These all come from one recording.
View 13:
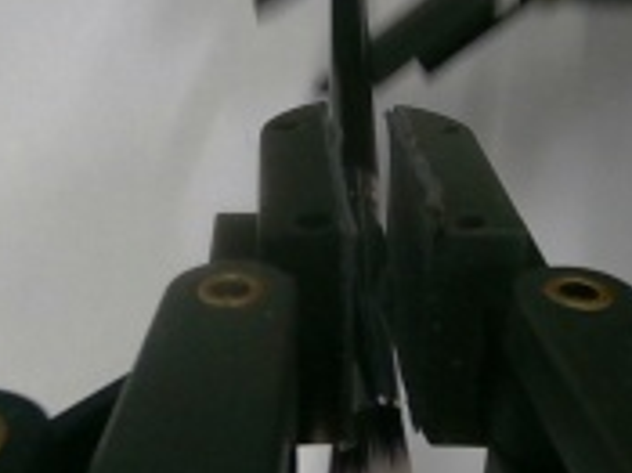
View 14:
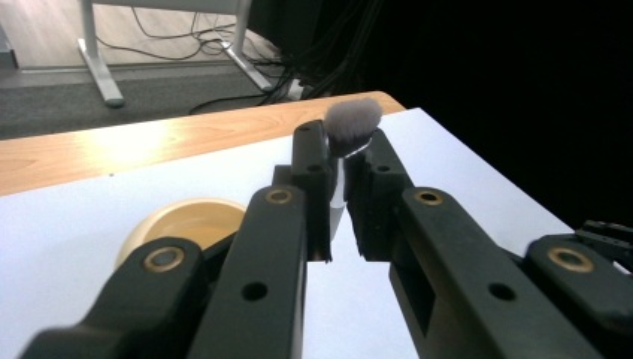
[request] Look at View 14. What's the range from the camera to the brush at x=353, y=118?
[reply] The brush at x=353, y=118 lies at roughly 94 millimetres from the camera.
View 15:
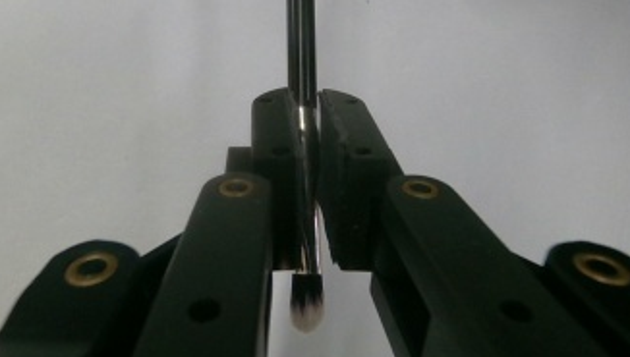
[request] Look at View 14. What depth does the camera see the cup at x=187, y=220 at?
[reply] The image puts the cup at x=187, y=220 at a depth of 220 millimetres.
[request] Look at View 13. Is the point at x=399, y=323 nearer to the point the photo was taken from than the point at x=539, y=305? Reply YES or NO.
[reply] NO.
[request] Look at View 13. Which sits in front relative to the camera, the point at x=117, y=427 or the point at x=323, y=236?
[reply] Checking the point at x=117, y=427 against the point at x=323, y=236, the one with less depth is the point at x=117, y=427.
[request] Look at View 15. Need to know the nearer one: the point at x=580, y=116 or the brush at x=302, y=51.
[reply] Of the point at x=580, y=116 and the brush at x=302, y=51, the camera is closer to the brush at x=302, y=51.
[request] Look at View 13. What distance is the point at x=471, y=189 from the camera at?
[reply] Looking through the camera, the point at x=471, y=189 is about 94 millimetres away.
